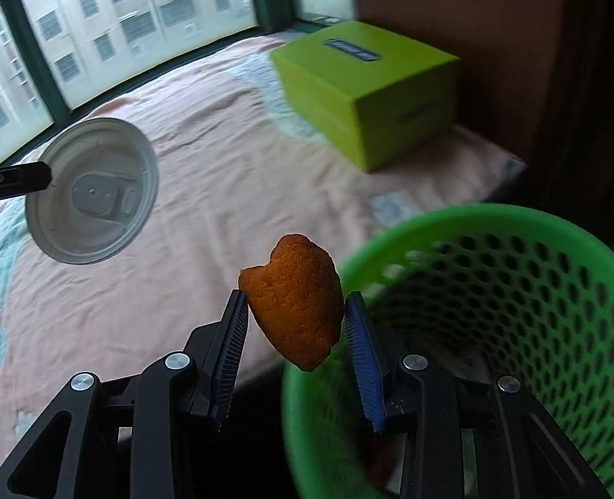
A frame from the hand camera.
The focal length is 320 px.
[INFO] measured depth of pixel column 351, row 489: 15.3 cm
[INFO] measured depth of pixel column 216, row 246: 29.2 cm
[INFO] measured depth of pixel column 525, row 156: 29.3 cm
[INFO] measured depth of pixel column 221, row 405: 7.2 cm
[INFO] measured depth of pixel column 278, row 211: 30.6 cm
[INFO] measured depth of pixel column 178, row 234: 30.9 cm
